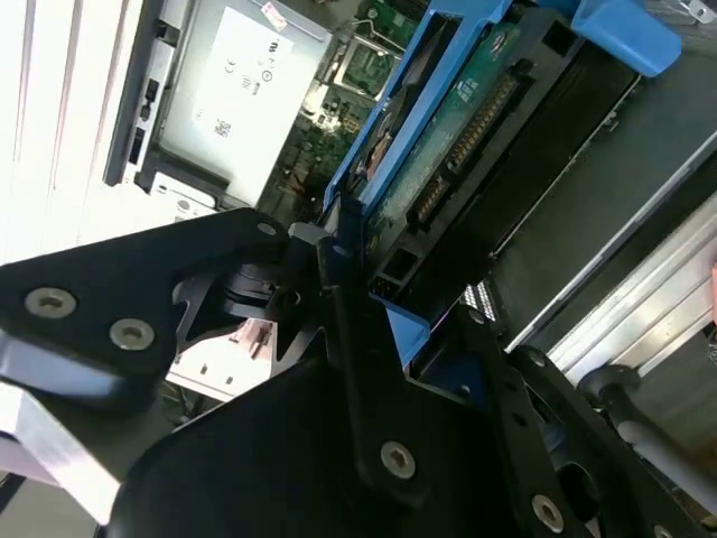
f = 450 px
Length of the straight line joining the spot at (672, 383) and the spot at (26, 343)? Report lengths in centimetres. 75.3 centimetres
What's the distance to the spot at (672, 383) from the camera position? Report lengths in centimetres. 61.4 centimetres
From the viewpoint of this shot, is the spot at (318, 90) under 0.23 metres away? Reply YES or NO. NO
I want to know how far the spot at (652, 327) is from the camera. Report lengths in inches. 22.2 inches
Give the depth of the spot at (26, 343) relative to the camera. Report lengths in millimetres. 61 millimetres
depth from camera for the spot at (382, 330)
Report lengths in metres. 0.094 metres
